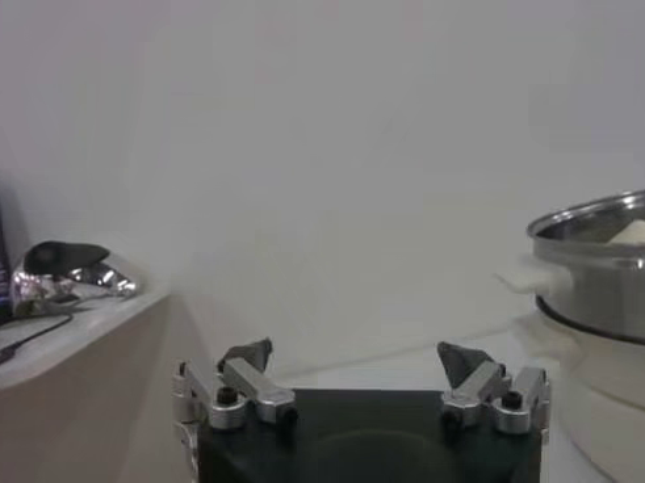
If you measured straight from point (468,298) to point (302,253) with a ruler, what would you get? Measure in cm.
Answer: 28.7 centimetres
Please tell me the depth of point (302,253) as seen from the camera. Measure in cm.
Answer: Its depth is about 72.7 centimetres.
Compute the depth of point (352,263) in camera coordinates. Measure in cm.
Answer: Depth: 72.2 centimetres.
Tell me the distance between the camera and point (118,72). Measure in cm.
Answer: About 70.8 centimetres from the camera.
